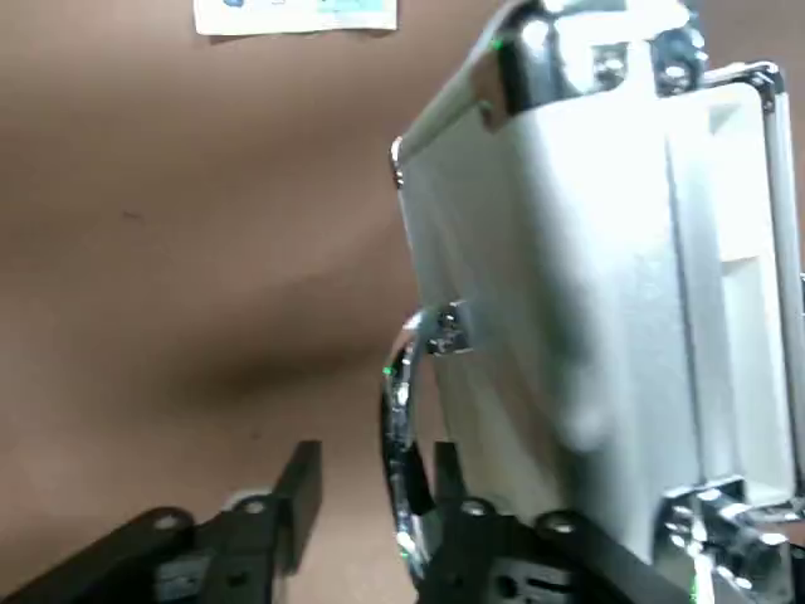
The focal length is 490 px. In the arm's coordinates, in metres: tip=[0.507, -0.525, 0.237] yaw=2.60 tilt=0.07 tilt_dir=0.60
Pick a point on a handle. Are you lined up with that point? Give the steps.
Handle: at (400, 422)
Spot straight below the gripper: (378, 467)
Offset right in the picture ≈ 0.007 m
Offset up in the picture ≈ 0.017 m
Picture right, in the arm's axes = (cos(yaw), sin(yaw)) = (cos(2.60), sin(2.60)) = (-0.857, 0.516)
Picture up, in the arm's axes = (-sin(yaw), cos(yaw)) = (-0.516, -0.857)
Move = offset right · picture right + offset up · picture up = 0.007 · (-0.857, 0.516) + 0.017 · (-0.516, -0.857) = (-0.015, -0.011) m
Target = tip + move = (0.507, -0.525) + (-0.015, -0.011) = (0.492, -0.536) m
Length of the move = √((-0.015)² + (-0.011)²) = 0.019 m
Lined up (within 0.02 m)? 0.019 < 0.02, so yes
